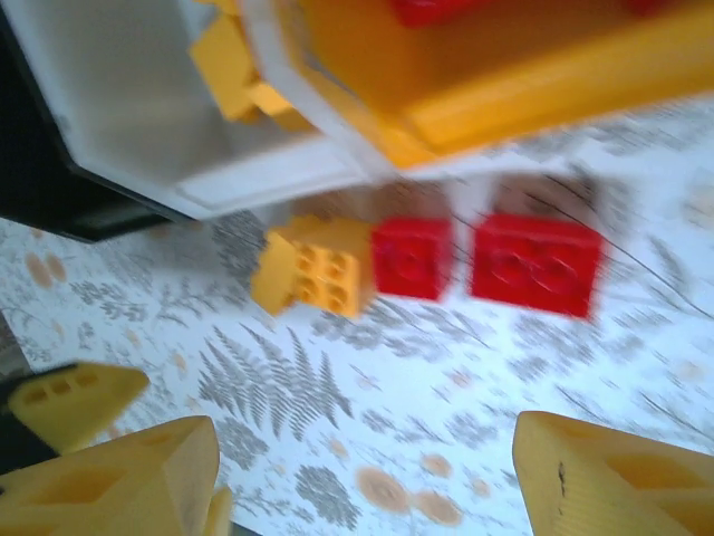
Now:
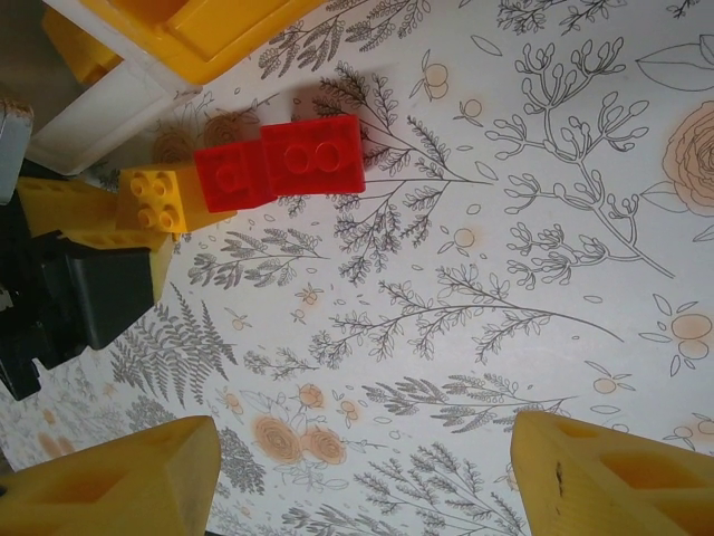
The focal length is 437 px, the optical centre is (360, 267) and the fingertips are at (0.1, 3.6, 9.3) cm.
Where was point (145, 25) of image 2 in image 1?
[382, 119]
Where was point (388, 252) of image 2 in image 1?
[577, 361]
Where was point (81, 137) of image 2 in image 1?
[233, 190]
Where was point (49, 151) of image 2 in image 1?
[191, 196]
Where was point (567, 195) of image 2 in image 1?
out of view
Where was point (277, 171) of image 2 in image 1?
[482, 274]
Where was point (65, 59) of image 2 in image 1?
[211, 89]
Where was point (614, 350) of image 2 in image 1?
out of view
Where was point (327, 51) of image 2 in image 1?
[565, 146]
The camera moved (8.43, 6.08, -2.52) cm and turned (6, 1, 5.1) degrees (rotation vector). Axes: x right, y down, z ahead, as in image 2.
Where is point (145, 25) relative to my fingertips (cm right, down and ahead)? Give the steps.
Same point in image 1: (382, 119)
Lens distortion: small
Without the rotation = (382, 119) rotated by (-6, -1, -5.1) degrees = (363, 167)
Disparity in x = 363 - 145 = 218 px
Pixels from centre = 363 - 360 = 3 px
Depth = (focal length × move right - pixels from centre × move ahead) / disparity = (437 × 8.43 - 3 × (-2.52)) / 218 = (3683.91 - (-7.56)) / 218 = 3691.47 / 218 = 16.9 cm
Right of the camera ≈ -8.4 cm
Down from the camera ≈ -9.5 cm
Offset = (right, down, depth) - fingertips = (-8.4, -9.5, 16.9) - (0.1, 3.6, 9.3) = (-8.5, -13.1, 7.6) cm
Between the fingers? no
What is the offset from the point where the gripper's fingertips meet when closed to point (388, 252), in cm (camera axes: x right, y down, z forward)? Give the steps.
Same point in image 1: (577, 361)
Lens distortion: small
Without the rotation = (577, 361) rotated by (-6, -1, -5.1) degrees = (583, 389)
Disparity in x = 583 - 388 = 195 px
Pixels from centre = 583 - 360 = 223 px
Depth = (focal length × move right - pixels from centre × move ahead) / disparity = (437 × 8.43 - 223 × (-2.52)) / 195 = (3683.91 - (-561.96)) / 195 = 4245.87 / 195 = 21.8 cm
Right of the camera = (x - centre x) × depth / focal length = (388 - 360) × 21.8 / 437 = 1.4 cm
Down from the camera = (y - centre y) × depth / focal length = (252 - 267) × 21.8 / 437 = -0.7 cm
Offset = (right, down, depth) - fingertips = (1.4, -0.7, 21.8) - (0.1, 3.6, 9.3) = (1.3, -4.3, 12.5) cm
Between the fingers? no
